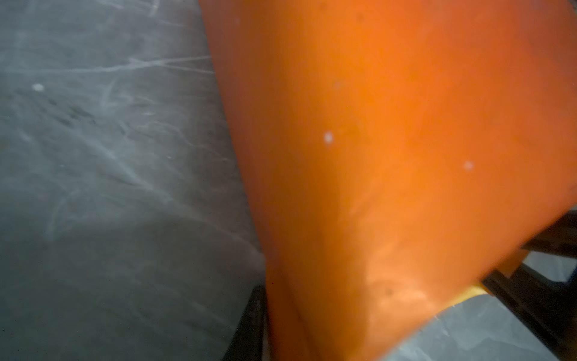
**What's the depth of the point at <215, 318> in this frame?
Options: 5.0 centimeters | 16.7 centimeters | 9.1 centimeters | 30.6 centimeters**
9.1 centimeters

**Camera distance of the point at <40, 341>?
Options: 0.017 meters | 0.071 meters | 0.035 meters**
0.071 meters

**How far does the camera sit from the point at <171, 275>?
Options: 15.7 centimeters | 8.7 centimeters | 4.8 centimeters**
8.7 centimeters

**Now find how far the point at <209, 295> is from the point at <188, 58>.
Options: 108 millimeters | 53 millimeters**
108 millimeters

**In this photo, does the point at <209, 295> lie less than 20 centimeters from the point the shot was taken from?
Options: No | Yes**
Yes

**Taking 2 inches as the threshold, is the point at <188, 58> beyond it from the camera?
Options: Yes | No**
Yes

